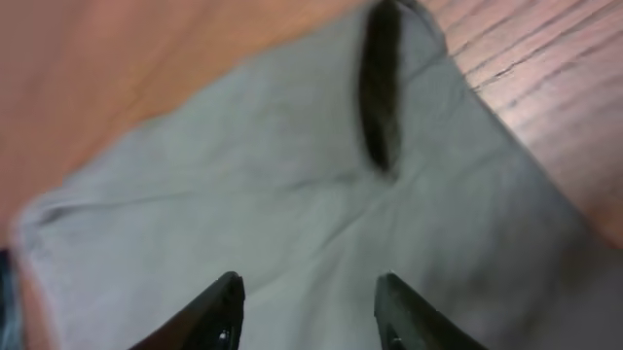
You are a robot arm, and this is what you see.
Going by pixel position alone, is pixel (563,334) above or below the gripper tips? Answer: Below.
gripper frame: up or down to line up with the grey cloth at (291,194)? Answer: Down.
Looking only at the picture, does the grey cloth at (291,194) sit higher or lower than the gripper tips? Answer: Higher.
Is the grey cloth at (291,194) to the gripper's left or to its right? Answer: Left.
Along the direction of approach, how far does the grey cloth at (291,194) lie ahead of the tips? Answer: About 10.3 centimetres.
